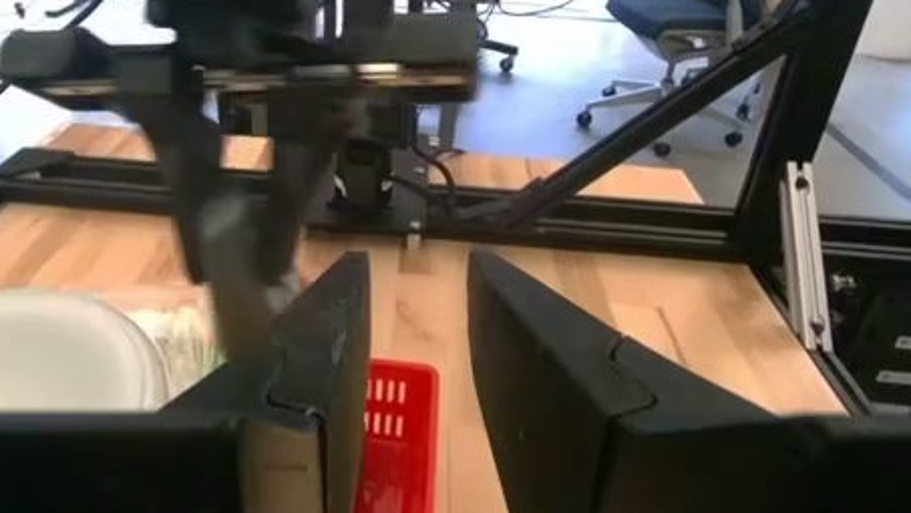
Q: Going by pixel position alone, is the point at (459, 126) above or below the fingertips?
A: Above
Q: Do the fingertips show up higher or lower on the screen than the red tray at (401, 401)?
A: Higher
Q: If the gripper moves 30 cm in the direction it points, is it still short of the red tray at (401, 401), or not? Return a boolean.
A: False
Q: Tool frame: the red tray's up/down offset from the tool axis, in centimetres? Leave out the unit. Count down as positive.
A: 21.6
